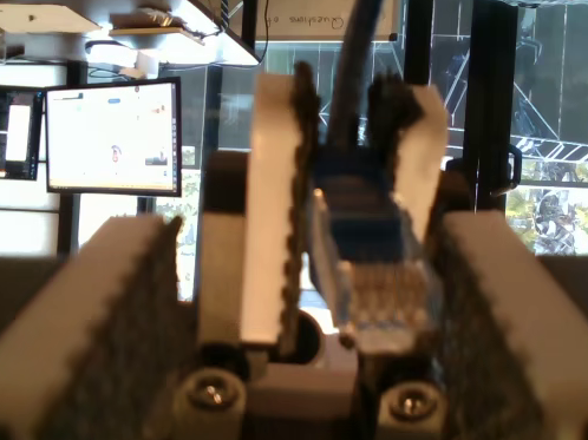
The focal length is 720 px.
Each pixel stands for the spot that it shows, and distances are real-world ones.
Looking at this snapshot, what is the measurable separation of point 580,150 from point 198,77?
1.562 meters

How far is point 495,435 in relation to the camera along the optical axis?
78 millimetres

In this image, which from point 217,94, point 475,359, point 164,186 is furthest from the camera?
point 217,94

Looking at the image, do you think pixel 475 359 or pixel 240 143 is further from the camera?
pixel 240 143

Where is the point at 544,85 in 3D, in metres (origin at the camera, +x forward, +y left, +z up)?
(2.911, -1.018, 0.545)

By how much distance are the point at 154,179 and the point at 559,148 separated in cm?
169.3

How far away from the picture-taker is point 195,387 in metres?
0.118

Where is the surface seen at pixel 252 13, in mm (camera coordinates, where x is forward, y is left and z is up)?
(2293, 132, 652)

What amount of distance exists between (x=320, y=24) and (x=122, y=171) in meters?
0.804

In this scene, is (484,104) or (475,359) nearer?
(475,359)

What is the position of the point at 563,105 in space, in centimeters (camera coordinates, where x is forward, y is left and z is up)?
(289.8, -109.0, 46.2)

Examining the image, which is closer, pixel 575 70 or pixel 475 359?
pixel 475 359

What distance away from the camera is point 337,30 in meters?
2.355

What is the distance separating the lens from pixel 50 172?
7.532 feet

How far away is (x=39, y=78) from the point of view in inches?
97.93

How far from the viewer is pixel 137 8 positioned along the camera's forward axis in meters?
1.783

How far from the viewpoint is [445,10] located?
2.687m

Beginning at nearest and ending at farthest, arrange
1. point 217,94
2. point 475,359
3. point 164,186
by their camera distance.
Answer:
1. point 475,359
2. point 164,186
3. point 217,94

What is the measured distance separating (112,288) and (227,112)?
284.5 centimetres

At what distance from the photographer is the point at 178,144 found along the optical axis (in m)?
2.078

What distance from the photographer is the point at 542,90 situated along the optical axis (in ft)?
9.558

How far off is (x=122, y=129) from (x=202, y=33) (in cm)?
41.2

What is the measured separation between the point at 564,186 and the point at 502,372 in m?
3.112
